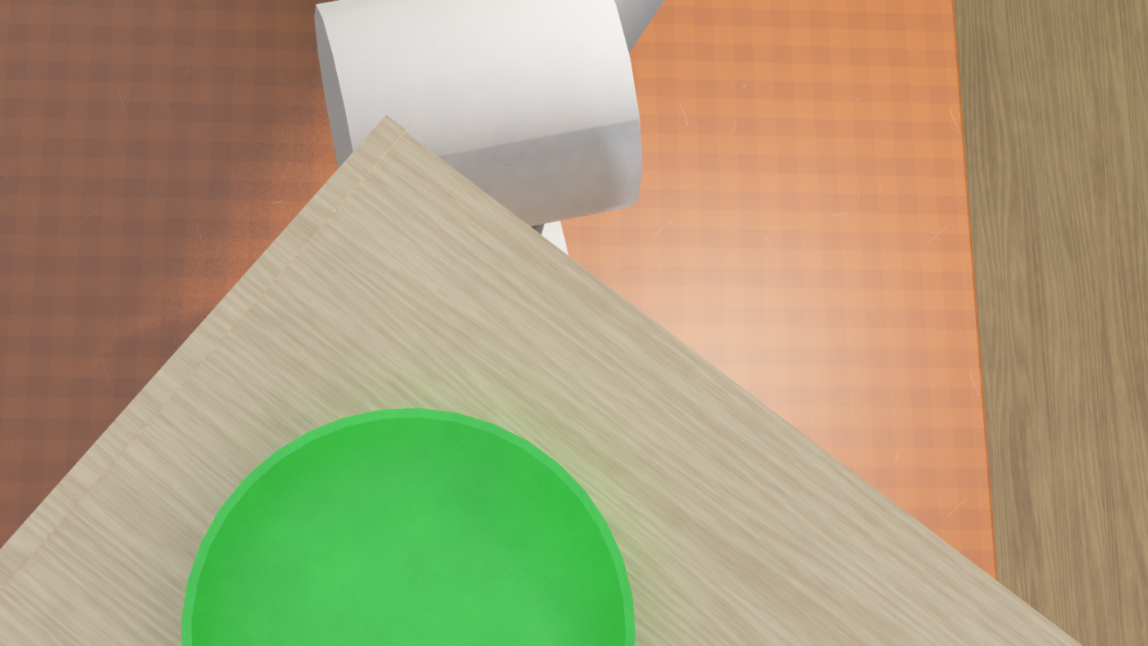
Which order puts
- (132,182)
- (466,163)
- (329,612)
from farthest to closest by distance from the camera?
1. (132,182)
2. (466,163)
3. (329,612)

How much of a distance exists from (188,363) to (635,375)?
0.472 feet

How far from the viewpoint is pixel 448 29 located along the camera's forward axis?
815mm

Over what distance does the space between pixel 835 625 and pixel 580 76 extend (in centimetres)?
26.1

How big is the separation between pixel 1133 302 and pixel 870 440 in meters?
1.08

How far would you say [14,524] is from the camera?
1.15 meters

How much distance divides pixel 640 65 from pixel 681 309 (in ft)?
0.52

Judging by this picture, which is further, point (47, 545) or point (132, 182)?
point (132, 182)

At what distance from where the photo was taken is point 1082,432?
2.16 m

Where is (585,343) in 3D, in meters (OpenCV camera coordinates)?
(0.004, 0.007, 0.678)

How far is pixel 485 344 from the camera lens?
67.5 cm

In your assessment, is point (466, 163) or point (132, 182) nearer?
point (466, 163)

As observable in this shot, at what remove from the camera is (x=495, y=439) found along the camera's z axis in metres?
0.64

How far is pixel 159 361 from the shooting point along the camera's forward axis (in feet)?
3.90

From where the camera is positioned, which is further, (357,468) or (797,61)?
(797,61)

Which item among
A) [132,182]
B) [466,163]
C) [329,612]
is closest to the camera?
[329,612]

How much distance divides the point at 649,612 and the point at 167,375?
6.71 inches

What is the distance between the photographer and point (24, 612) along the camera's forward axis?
635mm

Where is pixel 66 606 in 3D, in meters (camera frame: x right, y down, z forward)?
(-0.156, 0.087, 0.637)

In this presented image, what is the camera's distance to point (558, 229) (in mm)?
1055

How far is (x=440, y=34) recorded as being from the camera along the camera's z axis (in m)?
0.81

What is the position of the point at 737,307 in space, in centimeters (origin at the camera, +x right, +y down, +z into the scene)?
(9.7, -1.0, 123.4)

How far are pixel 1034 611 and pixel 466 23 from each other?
322 millimetres
